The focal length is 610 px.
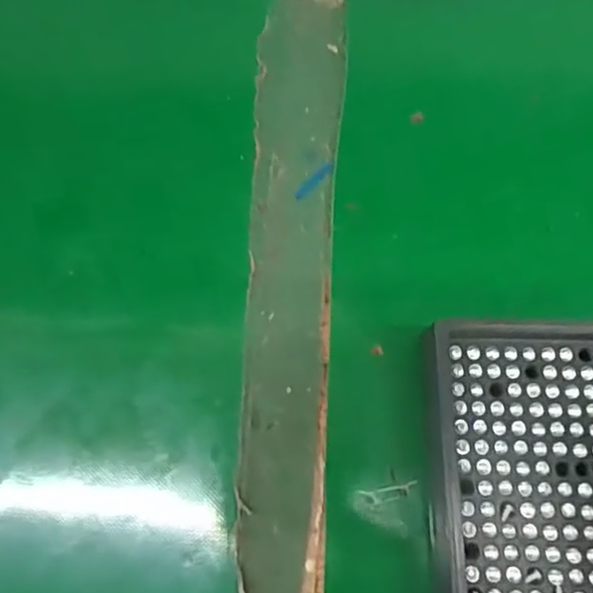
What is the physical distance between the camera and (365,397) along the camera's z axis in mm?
217

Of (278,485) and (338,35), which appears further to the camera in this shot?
(338,35)

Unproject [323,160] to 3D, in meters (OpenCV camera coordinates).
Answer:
(0.010, -0.054, 0.240)

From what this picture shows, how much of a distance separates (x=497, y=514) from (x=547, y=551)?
17mm

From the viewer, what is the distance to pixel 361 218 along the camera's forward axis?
9.20 inches

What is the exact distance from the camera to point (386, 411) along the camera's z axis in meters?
0.216

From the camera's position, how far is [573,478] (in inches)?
7.68

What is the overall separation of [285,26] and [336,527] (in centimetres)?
20.1

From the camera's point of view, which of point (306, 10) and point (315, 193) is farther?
point (306, 10)

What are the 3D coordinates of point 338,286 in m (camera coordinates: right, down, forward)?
(0.015, -0.004, 0.226)

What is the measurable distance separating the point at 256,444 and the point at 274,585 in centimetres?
4.3

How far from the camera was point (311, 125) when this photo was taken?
0.245 meters

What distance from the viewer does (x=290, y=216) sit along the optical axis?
23.3 cm

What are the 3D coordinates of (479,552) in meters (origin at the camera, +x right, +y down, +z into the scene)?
(0.054, 0.076, 0.188)

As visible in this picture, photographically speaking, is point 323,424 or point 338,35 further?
point 338,35

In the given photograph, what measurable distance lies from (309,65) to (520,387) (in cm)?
15.2

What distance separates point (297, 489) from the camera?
206mm

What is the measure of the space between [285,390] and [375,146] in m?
0.103

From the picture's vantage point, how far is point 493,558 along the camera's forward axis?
188 mm

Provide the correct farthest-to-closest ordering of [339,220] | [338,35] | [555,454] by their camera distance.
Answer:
[338,35] → [339,220] → [555,454]

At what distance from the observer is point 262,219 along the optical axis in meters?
0.232

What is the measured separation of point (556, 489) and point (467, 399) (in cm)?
3.6

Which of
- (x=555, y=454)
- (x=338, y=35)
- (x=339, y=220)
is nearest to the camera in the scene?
(x=555, y=454)
